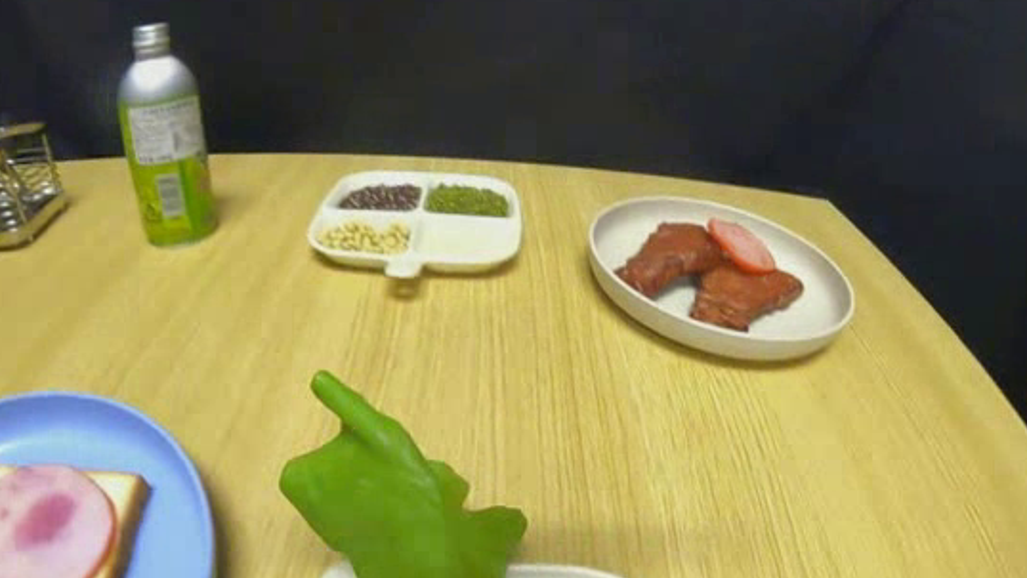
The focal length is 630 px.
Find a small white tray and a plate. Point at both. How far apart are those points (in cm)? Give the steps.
Small white tray: at (466, 243), depth: about 44.9 cm
Plate: at (619, 239), depth: about 47.1 cm
Offset across the image: about 12.0 cm
Depth offset = 47.1 - 44.9 = 2.2 cm
Straight-line distance = sqrt(offset across the image^2 + depth offset^2) = sqrt(12.0^2 + 2.2^2) = 12.2 cm
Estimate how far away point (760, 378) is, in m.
0.35
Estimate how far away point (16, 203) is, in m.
0.43
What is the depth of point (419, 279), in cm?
43.1
